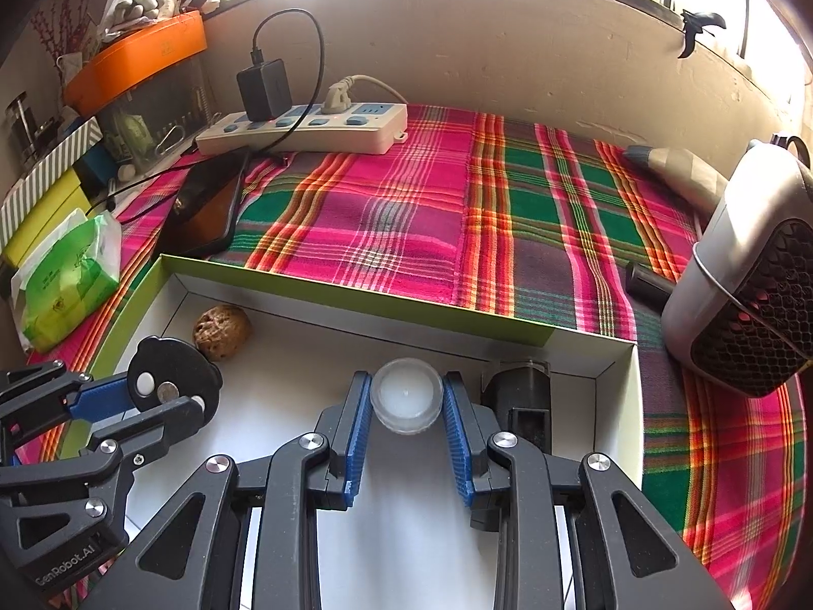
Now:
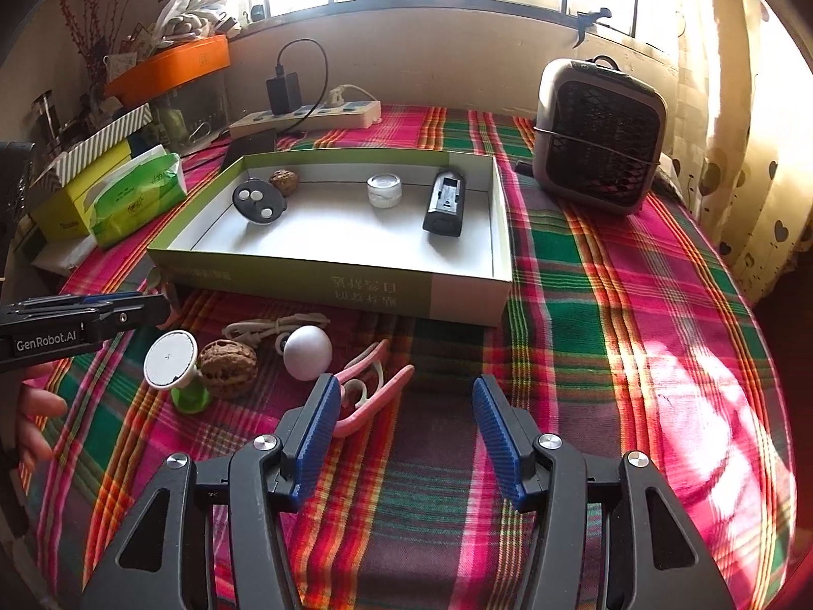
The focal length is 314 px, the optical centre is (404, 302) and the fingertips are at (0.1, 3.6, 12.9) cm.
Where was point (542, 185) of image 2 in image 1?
[670, 348]
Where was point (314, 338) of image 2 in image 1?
out of view
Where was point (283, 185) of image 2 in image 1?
[215, 352]
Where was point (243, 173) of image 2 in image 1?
[169, 284]
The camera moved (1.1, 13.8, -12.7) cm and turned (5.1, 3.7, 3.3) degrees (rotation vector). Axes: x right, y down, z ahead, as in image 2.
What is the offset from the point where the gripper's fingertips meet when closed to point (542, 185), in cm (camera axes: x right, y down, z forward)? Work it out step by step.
In image 1: (670, 348)
Lens distortion: too large to triangulate
Depth ≈ 25.5 cm
Right of the camera ≈ 12.7 cm
Down from the camera ≈ -10.8 cm
Offset = (right, down, depth) - fingertips = (12.7, -10.8, 25.5) - (0.1, 3.6, 12.9) = (12.6, -14.4, 12.6) cm
Between the fingers? no
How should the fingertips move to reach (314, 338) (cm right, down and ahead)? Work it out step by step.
In image 1: out of view, so can't triangulate
Depth ≈ 13.7 cm
Right of the camera ≈ -4.1 cm
Down from the camera ≈ 1.6 cm
Offset = (right, down, depth) - fingertips = (-4.1, 1.6, 13.7) - (0.1, 3.6, 12.9) = (-4.2, -2.0, 0.8) cm
Between the fingers? maybe
